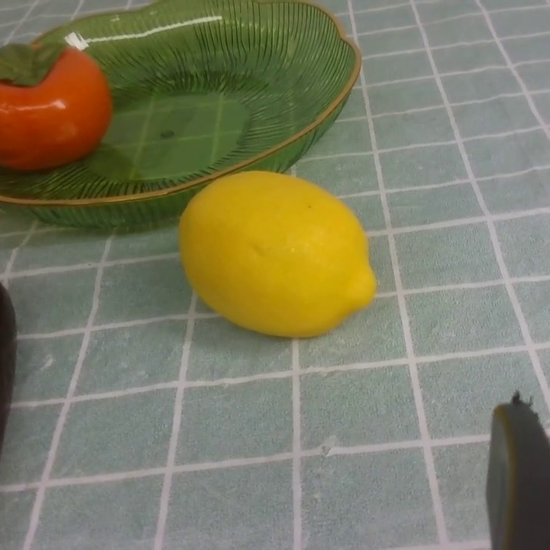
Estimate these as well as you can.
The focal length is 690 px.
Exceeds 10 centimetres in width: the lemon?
nope
